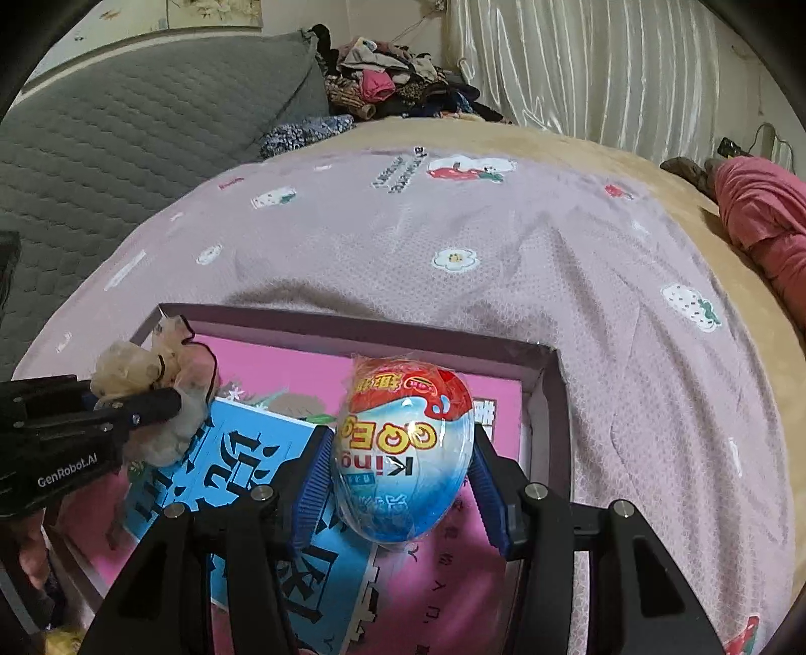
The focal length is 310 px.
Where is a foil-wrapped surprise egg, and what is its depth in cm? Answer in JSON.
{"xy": [403, 452], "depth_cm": 9.0}
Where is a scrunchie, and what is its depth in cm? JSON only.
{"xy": [146, 368], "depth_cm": 13.5}
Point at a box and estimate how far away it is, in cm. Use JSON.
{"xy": [353, 328], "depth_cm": 17.8}
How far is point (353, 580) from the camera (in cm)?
10.9
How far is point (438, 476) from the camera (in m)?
0.089
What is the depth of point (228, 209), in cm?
39.2
